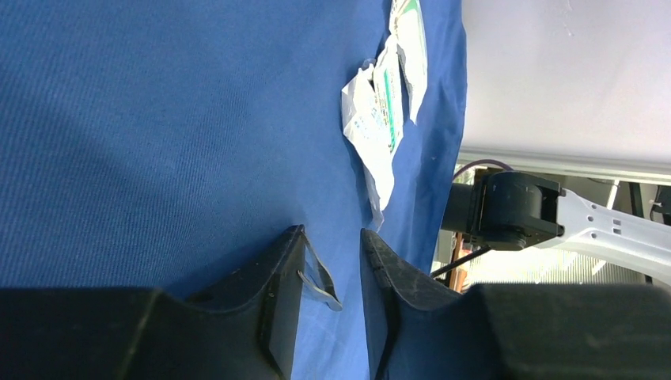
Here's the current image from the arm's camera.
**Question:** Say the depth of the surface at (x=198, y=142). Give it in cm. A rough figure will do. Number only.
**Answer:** 9

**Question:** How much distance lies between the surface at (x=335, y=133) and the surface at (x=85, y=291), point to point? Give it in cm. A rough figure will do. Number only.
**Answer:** 14

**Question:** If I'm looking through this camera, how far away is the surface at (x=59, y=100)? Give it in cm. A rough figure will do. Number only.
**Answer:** 6

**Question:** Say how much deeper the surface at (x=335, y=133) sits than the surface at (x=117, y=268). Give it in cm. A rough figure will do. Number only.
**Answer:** 10

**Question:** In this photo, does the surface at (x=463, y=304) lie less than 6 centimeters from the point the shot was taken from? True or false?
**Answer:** True

